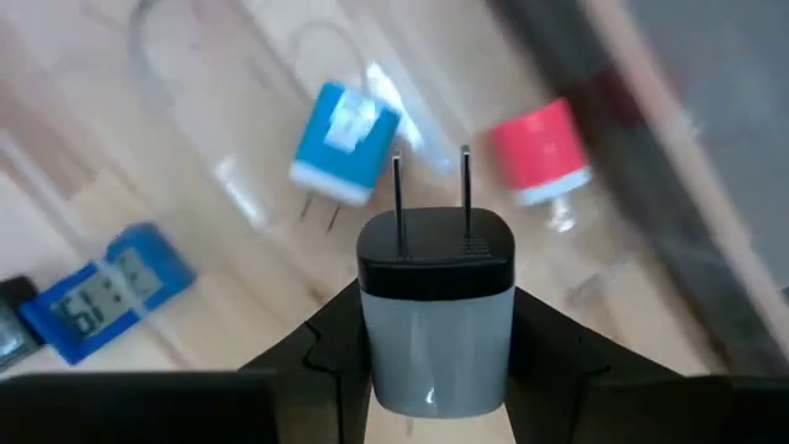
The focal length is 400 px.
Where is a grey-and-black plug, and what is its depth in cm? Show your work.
Position in the image: (434, 302)
Endpoints: (360, 284), (514, 284)
Span in pixels = 514 - 360 = 154 px
Actual span ≈ 2.8 cm
Depth = focal length × actual span / span in pixels = 400 × 2.8 / 154 = 7.3 cm
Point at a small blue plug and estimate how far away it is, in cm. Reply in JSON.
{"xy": [345, 146], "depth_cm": 14.8}
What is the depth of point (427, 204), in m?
0.189
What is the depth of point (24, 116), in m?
0.177
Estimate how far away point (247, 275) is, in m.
0.192
